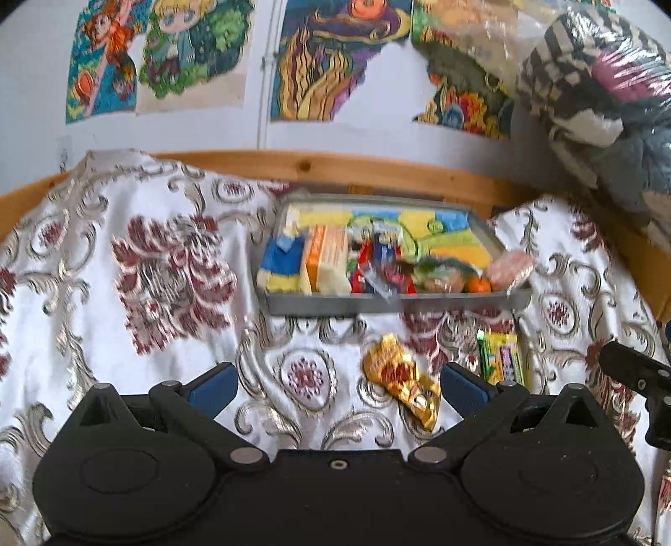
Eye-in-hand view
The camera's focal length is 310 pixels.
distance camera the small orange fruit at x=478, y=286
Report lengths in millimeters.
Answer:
around 377 mm
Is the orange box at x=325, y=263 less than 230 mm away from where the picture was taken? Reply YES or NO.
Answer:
NO
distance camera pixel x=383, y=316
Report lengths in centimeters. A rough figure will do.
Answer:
around 37 cm
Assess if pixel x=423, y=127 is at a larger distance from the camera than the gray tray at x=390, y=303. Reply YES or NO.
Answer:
YES
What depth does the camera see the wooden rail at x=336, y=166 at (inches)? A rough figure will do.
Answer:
around 21 in
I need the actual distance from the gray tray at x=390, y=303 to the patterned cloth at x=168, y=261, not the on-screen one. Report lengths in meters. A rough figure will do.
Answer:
around 0.26 m
